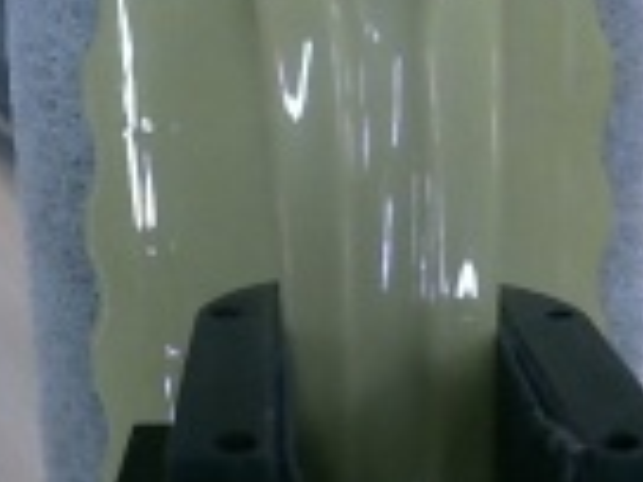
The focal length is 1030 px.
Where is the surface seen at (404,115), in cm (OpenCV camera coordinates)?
(0.7, -1.1, 9.1)

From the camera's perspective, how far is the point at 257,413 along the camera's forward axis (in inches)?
3.06

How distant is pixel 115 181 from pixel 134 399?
0.024 m

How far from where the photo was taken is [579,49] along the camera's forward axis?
0.363 ft

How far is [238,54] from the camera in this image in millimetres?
98

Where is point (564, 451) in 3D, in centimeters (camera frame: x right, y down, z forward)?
(1.8, 1.6, 7.6)

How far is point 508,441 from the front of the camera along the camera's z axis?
0.289 feet

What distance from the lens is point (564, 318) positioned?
0.313ft

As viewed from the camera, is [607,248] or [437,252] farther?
[607,248]

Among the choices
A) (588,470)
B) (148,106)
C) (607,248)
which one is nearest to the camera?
(588,470)

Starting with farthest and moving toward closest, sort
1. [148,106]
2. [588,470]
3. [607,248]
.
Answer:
[607,248] > [148,106] > [588,470]

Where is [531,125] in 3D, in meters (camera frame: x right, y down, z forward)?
(0.021, -0.012, 0.105)

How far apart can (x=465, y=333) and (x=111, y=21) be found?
0.045 metres

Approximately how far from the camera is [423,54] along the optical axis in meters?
0.091

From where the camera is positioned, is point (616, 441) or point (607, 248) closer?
point (616, 441)

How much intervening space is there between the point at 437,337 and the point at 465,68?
0.078ft

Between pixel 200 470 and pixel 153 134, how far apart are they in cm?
4.0

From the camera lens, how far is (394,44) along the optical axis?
0.299 ft

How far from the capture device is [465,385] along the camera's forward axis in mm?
92

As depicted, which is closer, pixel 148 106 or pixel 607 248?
pixel 148 106

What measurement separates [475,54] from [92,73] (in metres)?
0.039

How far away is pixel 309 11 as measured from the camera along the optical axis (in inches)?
3.57
